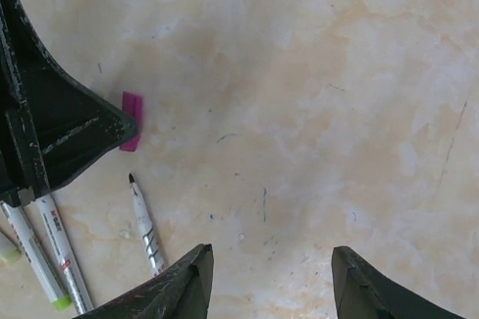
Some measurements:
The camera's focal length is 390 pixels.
Is the green cap at (62, 303) less than 29 cm away from the gripper tips or not? (Y/N)
Answer: Y
If the gripper were to line up with the pen at (16, 216), would it shift left or right?
Answer: Left
Figure out whether the marker at (144, 225) lies left or right of the hand.
Answer: Left
How far ahead of the fingertips, along the approach axis, is the marker at (144, 225)?
Answer: 7.8 cm
How far is the pen at (16, 216) in front of your fingers, counting only the gripper's forward direction?
Answer: 8.1 cm
